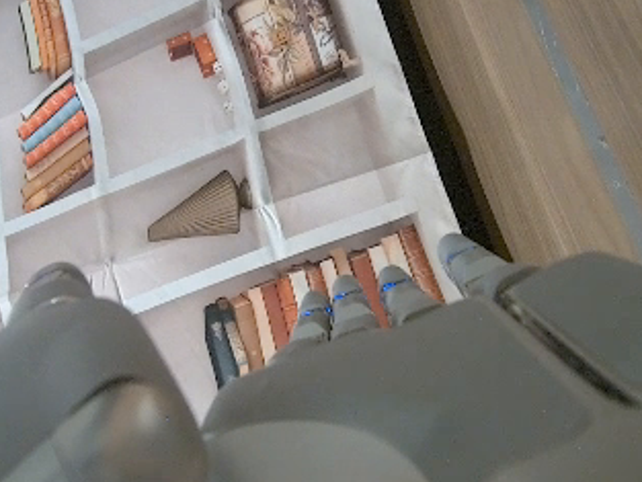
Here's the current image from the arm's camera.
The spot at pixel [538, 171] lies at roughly 38.6 cm from the camera.
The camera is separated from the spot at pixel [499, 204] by 49.3 cm.
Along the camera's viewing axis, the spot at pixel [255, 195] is 52.2 cm out.
